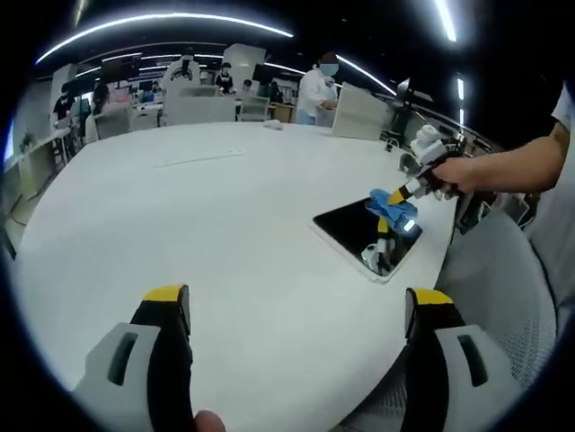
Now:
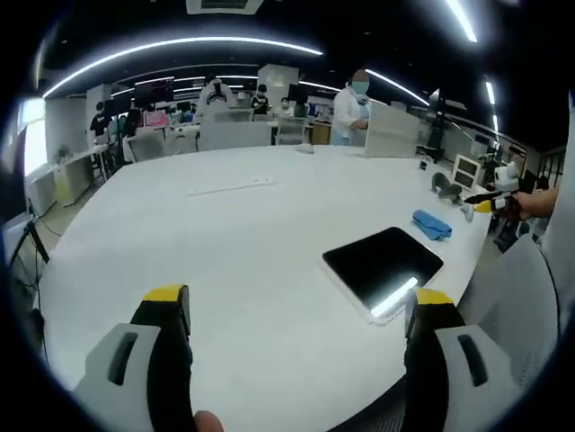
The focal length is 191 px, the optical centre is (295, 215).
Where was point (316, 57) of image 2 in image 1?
[285, 38]
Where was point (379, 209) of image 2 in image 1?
[355, 181]
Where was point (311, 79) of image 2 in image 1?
[276, 61]
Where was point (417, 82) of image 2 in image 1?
[385, 71]
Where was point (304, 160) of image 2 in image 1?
[273, 135]
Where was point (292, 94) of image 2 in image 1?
[257, 74]
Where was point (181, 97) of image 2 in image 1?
[145, 76]
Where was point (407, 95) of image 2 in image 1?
[374, 83]
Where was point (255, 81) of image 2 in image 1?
[220, 60]
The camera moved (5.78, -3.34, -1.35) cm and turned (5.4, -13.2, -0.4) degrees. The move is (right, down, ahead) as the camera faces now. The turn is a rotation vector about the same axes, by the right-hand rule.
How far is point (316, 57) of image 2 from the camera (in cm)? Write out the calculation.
Same point in image 1: (285, 38)
Lens distortion: too large to triangulate
Depth ~ 382.0 cm
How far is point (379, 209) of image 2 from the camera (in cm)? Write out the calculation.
Same point in image 1: (355, 181)
Lens distortion: too large to triangulate
Depth ~ 51.2 cm
